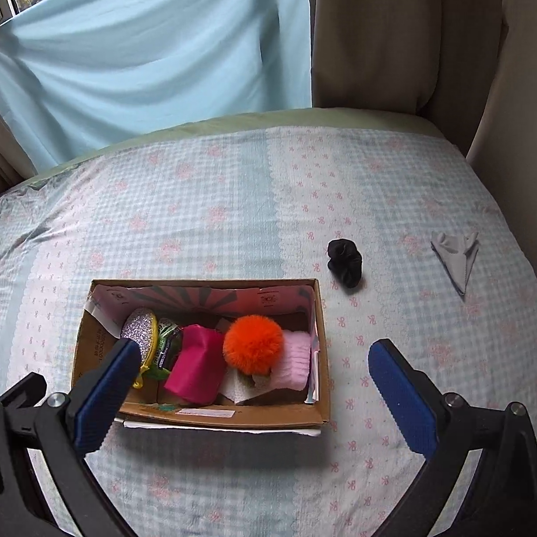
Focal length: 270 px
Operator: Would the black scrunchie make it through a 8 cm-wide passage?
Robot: yes
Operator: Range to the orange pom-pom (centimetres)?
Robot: 30.6 cm
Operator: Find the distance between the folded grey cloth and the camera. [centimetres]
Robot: 39.6 cm
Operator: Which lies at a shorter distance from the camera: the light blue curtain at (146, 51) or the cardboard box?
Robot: the cardboard box
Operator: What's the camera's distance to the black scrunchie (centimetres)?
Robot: 39.8 cm
